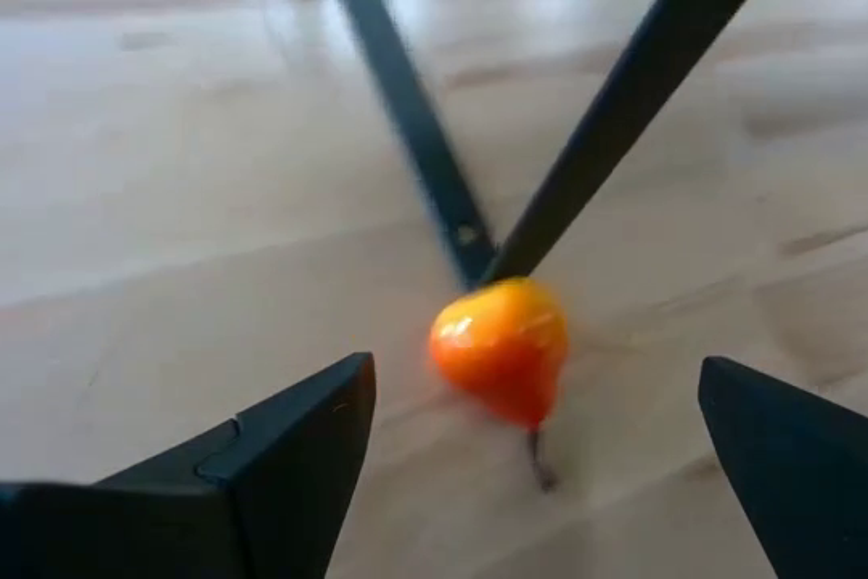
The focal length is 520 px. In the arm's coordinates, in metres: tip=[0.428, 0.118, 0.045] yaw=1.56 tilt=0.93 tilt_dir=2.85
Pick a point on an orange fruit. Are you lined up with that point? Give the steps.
Orange fruit: pixel (500, 340)
Where the gripper would land if lowered vertically: (524, 393)
Offset right in the picture ≈ -0.008 m
Offset up in the picture ≈ 0.009 m
Picture right, in the arm's axes = (cos(yaw), sin(yaw)) = (cos(1.56), sin(1.56)) = (0.011, 1.000)
Picture up, in the arm's axes = (-sin(yaw), cos(yaw)) = (-1.000, 0.011)
Move = offset right × picture right + offset up × picture up = -0.008 × (0.011, 1.000) + 0.009 × (-1.000, 0.011) = (-0.009, -0.008) m
Target = tip + move = (0.428, 0.118) + (-0.009, -0.008) = (0.419, 0.110) m
Length of the move = √((-0.009)² + (-0.008)²) = 0.012 m
Lined up (within 0.02 m)? 0.012 < 0.02, so yes
